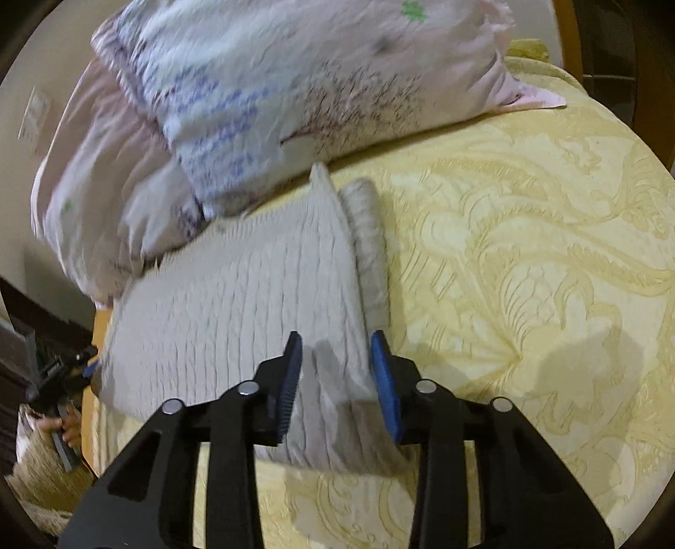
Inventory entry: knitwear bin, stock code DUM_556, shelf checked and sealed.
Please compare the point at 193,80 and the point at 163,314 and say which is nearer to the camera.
The point at 193,80
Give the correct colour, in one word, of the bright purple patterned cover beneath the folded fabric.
Yellow
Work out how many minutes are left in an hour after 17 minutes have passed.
There are 43 minutes left, since 60 minus 17 is 43.
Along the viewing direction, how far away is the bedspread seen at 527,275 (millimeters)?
126 millimetres
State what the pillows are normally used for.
Resting the head
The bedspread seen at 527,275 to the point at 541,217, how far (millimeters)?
49 millimetres
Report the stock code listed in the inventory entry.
DUM_556
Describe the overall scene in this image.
A folded, ribbed, light grey fabric item lies on a yellow patterned cover, with pale printed pillows behind it. Dark gripper fingers reach in from the bottom of the view. At the left edge, a hand holds another dark device.
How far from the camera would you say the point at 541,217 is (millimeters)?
136 millimetres
